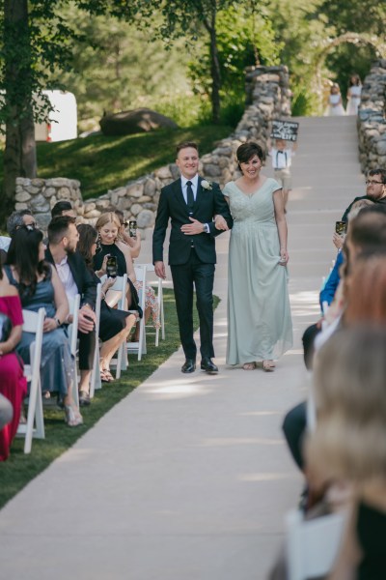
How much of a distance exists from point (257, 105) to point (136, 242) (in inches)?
607

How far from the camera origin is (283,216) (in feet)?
34.6

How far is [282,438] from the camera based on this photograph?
26.3ft

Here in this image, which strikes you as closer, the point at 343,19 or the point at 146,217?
the point at 146,217

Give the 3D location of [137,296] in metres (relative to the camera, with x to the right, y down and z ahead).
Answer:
(-0.52, 0.06, 11.41)

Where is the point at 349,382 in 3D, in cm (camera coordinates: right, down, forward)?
(40, 23, 307)

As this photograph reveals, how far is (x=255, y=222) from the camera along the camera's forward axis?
10.6 m

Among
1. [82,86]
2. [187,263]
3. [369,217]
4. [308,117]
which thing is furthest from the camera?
[82,86]

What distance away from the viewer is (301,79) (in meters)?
40.2

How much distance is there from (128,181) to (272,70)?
5753mm

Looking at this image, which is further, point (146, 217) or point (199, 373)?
point (146, 217)

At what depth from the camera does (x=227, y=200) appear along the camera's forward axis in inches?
420

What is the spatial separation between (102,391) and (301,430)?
14.3ft

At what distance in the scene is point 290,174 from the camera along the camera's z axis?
82.9ft

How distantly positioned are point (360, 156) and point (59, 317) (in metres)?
18.6

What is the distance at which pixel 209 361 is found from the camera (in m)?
10.5

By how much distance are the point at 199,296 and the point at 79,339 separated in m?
1.51

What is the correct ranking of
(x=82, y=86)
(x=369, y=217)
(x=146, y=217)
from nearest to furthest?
(x=369, y=217), (x=146, y=217), (x=82, y=86)

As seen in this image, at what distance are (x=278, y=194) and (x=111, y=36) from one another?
1282 inches

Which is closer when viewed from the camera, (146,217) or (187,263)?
(187,263)

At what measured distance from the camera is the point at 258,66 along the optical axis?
29594 millimetres

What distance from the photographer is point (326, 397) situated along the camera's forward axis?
3.13 meters

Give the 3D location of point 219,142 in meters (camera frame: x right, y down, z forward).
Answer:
(0.56, -3.09, 25.50)
